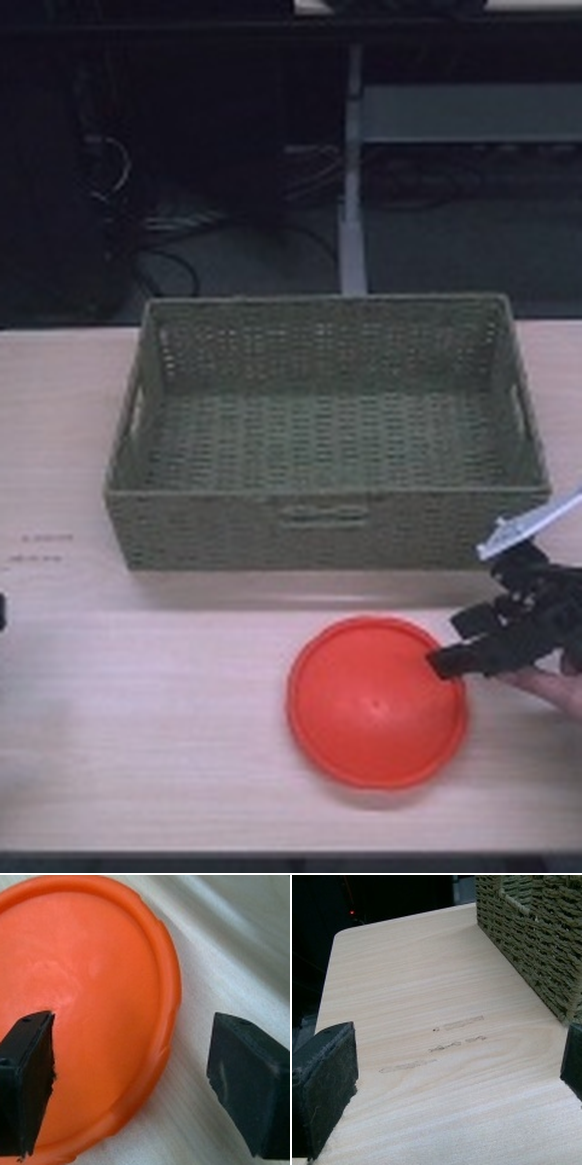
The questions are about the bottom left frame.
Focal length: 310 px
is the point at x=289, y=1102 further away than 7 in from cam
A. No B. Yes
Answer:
A
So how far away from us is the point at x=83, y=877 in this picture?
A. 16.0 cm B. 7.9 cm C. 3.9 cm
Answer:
A
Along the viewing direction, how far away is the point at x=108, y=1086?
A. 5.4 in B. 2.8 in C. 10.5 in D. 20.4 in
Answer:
A
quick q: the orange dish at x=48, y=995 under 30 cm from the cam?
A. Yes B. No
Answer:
A
